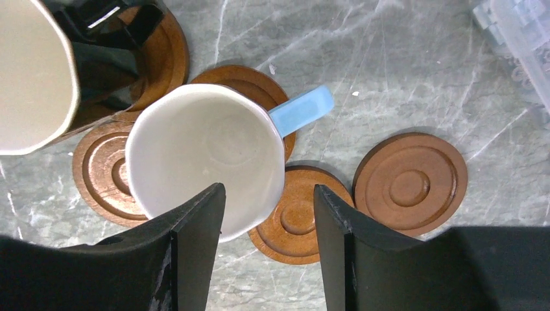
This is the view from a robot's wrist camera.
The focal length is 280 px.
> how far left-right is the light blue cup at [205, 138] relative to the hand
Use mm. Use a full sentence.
Seen from the wrist camera, the light blue cup at [205, 138] is offset from the fingertips by 55 millimeters left.
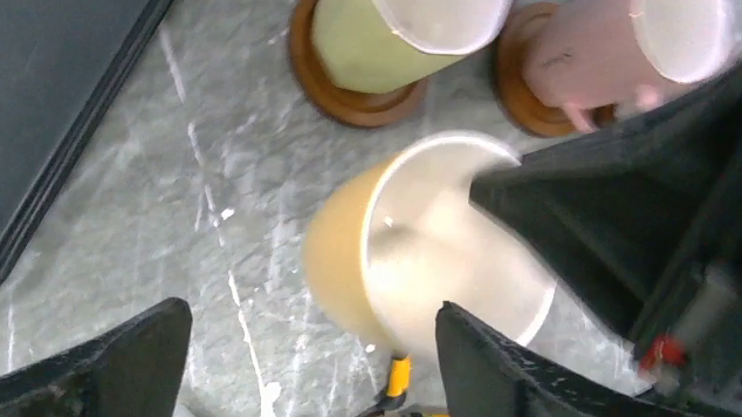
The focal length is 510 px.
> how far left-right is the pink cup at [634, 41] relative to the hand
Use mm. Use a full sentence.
Seen from the wrist camera, the pink cup at [634, 41] is offset from the fingertips by 185 millimeters right.
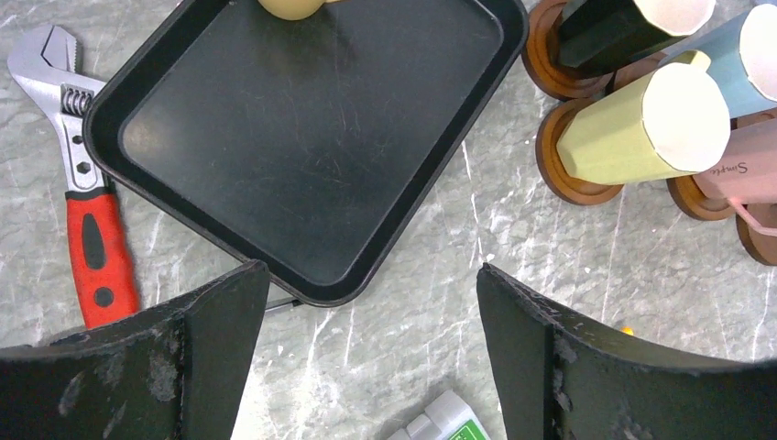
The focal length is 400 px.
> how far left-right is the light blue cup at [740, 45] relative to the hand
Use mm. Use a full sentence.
Seen from the wrist camera, the light blue cup at [740, 45] is offset from the fingertips by 284 millimeters right.
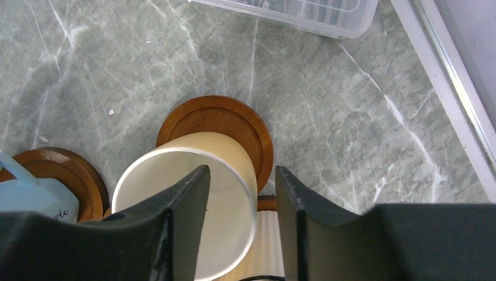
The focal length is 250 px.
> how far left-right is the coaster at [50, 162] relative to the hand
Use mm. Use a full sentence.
Seen from the wrist camera, the coaster at [50, 162] is offset from the fingertips by 191 millimeters left.
